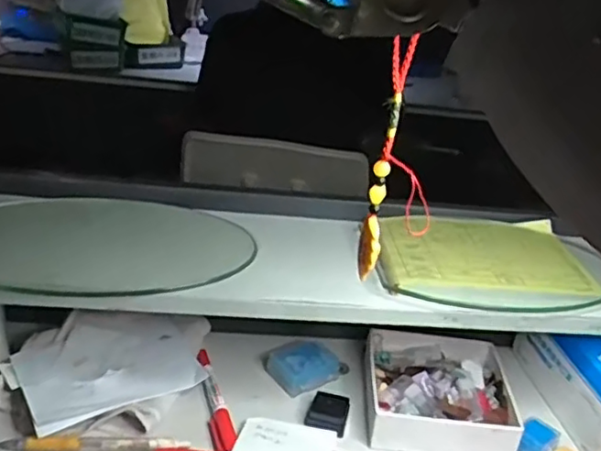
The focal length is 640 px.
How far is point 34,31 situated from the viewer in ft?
6.26

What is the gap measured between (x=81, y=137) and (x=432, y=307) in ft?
5.80

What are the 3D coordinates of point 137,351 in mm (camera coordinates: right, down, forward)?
(-149, 116, 592)

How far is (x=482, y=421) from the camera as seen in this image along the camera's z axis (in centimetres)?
55.1

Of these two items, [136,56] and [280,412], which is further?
[136,56]

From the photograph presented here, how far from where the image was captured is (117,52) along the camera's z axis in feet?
5.21

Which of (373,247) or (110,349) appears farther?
(110,349)

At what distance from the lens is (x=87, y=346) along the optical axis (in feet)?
1.94

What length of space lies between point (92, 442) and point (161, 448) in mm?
55

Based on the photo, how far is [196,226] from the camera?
0.57m

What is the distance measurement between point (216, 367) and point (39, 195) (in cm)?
22.8

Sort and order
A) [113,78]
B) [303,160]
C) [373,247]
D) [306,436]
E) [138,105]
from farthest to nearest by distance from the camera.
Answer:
[138,105], [113,78], [303,160], [306,436], [373,247]

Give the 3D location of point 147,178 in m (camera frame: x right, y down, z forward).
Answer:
(-0.490, -0.151, 2.056)

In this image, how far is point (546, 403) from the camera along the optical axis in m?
0.61

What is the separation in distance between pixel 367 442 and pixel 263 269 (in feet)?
0.57

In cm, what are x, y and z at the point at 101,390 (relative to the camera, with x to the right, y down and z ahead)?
(-16.7, 13.8, 54.1)

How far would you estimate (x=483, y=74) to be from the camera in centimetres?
22.7

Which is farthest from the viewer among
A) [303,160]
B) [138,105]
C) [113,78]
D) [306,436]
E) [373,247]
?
[138,105]

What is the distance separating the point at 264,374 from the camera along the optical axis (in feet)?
2.00

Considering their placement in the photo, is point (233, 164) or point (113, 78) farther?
point (113, 78)

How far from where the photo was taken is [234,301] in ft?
1.55

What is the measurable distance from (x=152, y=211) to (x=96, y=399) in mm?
168

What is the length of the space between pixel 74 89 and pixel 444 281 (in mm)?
1710
